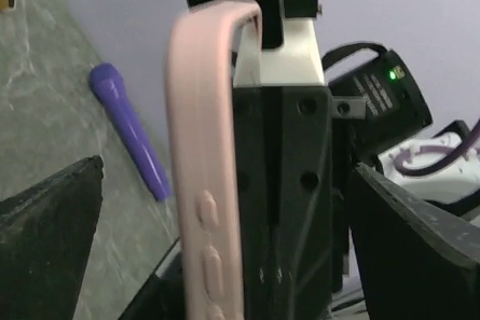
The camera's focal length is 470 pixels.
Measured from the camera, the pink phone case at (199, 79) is 9.3 centimetres away.
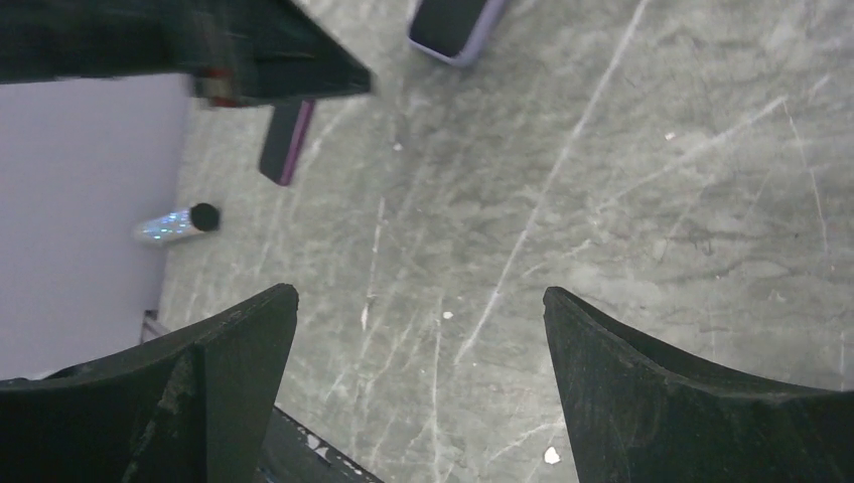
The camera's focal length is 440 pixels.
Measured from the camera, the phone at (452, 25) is 31.3 centimetres away.
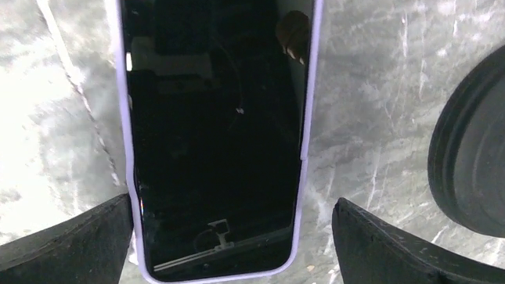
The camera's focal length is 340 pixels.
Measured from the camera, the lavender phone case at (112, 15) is 12.4 centimetres away.
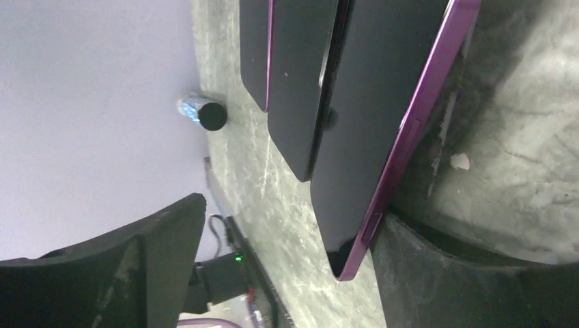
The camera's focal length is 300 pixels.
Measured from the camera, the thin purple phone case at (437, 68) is 8.5 centimetres away.
